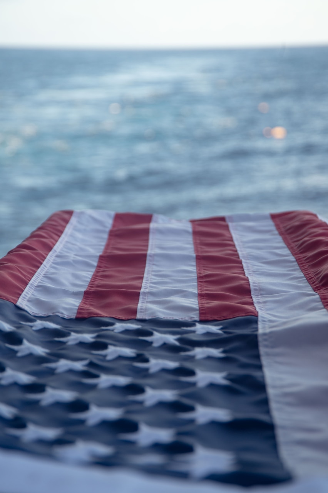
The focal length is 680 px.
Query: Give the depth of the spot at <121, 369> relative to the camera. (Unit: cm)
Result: About 68.9 centimeters.
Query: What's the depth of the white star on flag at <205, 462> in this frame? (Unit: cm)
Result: About 58.5 centimeters.
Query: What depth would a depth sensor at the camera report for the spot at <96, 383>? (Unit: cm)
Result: About 67.0 centimeters.
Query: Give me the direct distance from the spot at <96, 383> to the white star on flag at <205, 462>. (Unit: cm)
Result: About 14.3 centimeters.
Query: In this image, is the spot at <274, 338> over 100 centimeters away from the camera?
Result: No.
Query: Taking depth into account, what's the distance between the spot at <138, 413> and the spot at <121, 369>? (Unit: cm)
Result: About 6.6 centimeters.
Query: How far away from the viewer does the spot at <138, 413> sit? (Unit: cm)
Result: About 63.4 centimeters.
